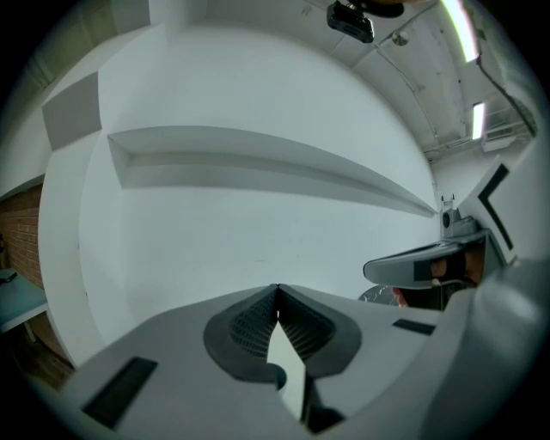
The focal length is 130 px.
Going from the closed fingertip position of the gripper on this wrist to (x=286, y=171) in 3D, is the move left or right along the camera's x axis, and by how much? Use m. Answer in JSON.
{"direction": "right", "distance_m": 0.041}

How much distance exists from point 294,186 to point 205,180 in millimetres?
356

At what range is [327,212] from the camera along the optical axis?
0.61 metres

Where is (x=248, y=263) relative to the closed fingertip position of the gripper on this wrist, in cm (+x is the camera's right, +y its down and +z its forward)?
(-10.7, 10.7, 35.8)

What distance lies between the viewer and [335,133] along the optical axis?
0.46m

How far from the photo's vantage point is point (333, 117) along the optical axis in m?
0.47

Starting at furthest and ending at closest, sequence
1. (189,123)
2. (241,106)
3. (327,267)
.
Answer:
(327,267)
(241,106)
(189,123)

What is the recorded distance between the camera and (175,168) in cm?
38.4

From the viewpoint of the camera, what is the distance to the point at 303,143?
40.0 centimetres

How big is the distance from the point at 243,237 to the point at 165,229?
0.28 metres

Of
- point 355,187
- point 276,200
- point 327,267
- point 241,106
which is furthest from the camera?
point 355,187

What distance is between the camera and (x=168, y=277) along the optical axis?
0.36 metres

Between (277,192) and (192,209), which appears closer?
(192,209)

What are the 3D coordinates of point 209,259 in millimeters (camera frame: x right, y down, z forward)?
(-232, 138, 418)

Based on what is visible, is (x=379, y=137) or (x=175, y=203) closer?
(x=175, y=203)

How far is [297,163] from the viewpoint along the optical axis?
0.55 metres

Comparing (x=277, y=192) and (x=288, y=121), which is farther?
(x=277, y=192)

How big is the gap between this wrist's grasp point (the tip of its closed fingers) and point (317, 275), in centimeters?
54.8

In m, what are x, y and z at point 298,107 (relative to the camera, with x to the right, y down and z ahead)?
(0.090, -0.437, 0.404)

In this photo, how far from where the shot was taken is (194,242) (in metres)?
0.40

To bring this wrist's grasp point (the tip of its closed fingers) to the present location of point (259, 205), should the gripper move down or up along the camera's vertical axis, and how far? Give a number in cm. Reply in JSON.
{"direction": "up", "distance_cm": 11.1}

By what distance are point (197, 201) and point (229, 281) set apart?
310 mm

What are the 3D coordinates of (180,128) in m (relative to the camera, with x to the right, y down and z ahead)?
(-0.274, -0.267, 0.276)

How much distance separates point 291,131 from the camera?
38.4 centimetres

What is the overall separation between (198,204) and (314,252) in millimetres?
513

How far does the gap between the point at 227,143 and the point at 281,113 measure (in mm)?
217

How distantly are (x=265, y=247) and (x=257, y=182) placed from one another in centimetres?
25.3
